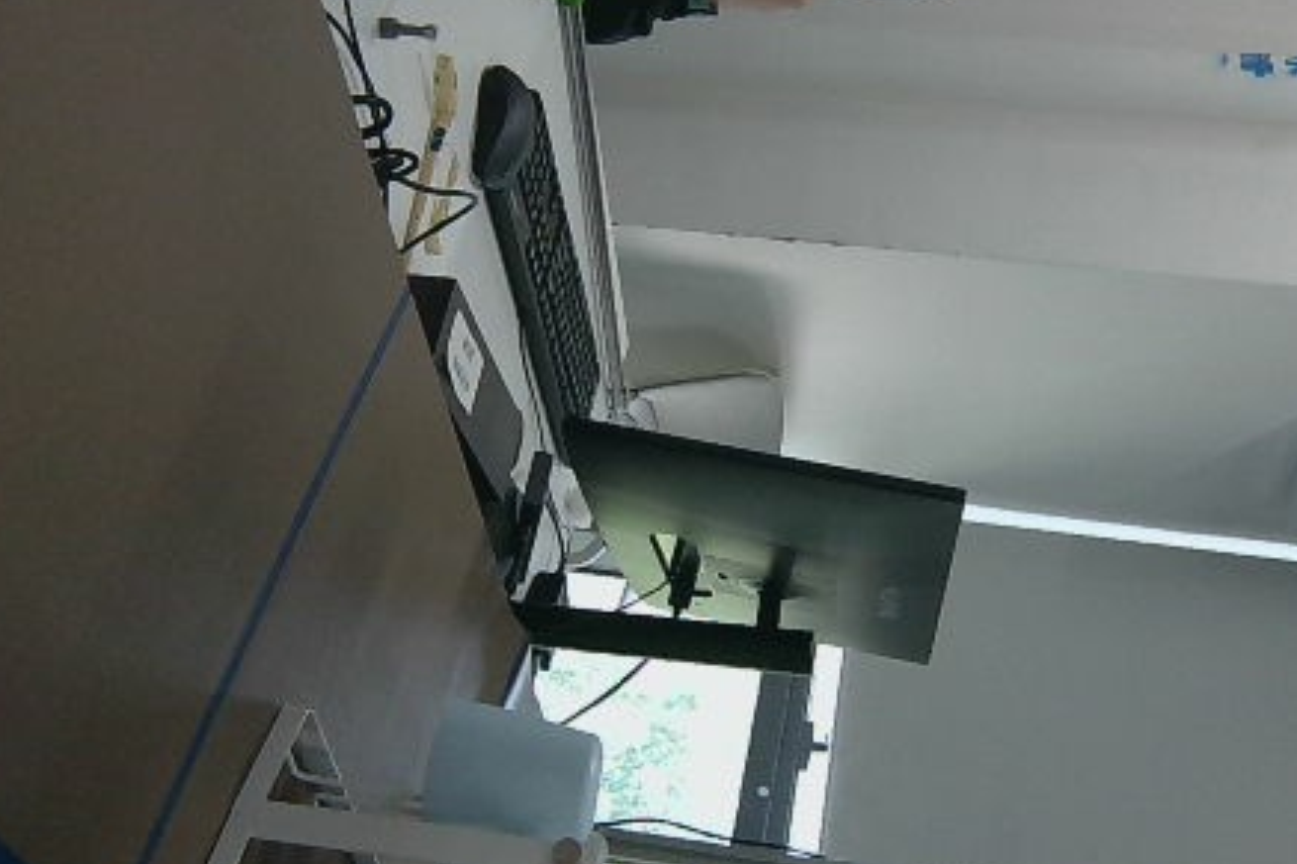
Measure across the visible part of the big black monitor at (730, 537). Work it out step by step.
Physical size ≈ 30.9 cm
Edge pixels: (593, 512), (944, 578)
Apparent size = √((944 - 593)² + (578 - 512)²) = 357 px
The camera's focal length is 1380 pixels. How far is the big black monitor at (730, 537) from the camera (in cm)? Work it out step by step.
Distance from the camera = focal length × physical size / apparent size = 1380 × 30.9 / 357 = 119.4 cm
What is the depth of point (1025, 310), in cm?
247.3
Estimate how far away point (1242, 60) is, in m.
2.411
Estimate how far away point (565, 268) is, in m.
1.457
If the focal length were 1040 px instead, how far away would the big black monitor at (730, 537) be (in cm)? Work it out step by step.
Distance from the camera = focal length × physical size / apparent size = 1040 × 30.9 / 357 = 90.0 cm
